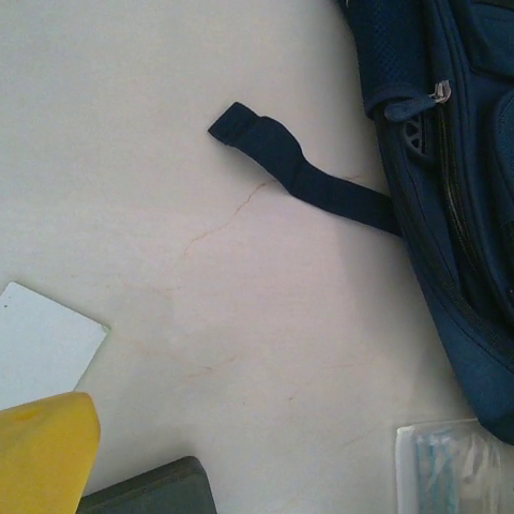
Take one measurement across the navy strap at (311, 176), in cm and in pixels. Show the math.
True size ≈ 13.3 cm
Edges: (223, 116), (397, 235)
Apparent size = √((397 − 223)² + (235 − 116)²) = 211 px
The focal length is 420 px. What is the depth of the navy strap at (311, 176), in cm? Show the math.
Distance from the camera = focal length × true size / apparent size = 420 × 13.3 / 211 = 26.5 cm
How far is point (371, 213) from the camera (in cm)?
27.3
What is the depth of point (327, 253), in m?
0.26
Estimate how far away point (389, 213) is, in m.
0.28
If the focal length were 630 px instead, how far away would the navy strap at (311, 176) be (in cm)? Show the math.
Distance from the camera = focal length × true size / apparent size = 630 × 13.3 / 211 = 39.7 cm
